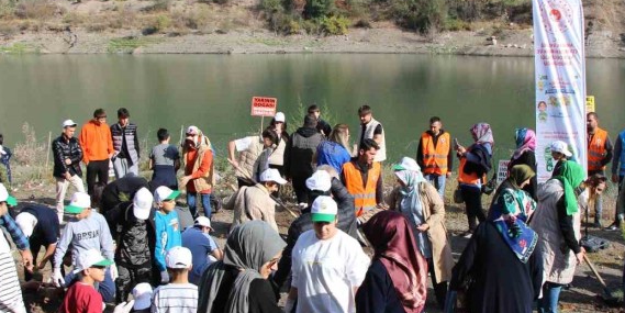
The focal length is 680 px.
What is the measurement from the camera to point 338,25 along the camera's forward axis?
55.7 meters

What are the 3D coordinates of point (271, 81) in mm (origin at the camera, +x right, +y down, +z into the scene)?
(-2038, -3797, 35002)

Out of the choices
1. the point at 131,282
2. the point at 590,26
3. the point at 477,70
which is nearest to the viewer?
the point at 131,282

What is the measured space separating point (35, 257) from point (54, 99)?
23.4 meters

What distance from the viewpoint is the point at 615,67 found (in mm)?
40235

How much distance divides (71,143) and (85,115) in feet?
52.4

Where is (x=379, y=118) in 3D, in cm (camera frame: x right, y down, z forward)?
(226, -129, 2286)

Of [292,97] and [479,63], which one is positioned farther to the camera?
[479,63]

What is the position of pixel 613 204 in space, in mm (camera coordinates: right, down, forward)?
(4489, 722, 9930)

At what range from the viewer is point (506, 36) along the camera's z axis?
164ft

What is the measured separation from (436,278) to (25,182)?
9.25 m

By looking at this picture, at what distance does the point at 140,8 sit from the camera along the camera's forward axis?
61241 mm

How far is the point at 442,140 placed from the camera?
819 cm

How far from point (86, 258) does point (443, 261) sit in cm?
263

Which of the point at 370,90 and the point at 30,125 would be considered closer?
the point at 30,125

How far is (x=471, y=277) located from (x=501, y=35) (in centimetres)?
4962

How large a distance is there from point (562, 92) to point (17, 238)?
18.9ft

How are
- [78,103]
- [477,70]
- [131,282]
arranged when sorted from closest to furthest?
[131,282], [78,103], [477,70]

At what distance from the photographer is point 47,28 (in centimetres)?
5754

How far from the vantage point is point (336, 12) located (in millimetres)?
57281

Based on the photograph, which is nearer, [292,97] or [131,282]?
[131,282]

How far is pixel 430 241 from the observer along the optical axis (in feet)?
17.1

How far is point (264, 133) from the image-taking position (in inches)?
320
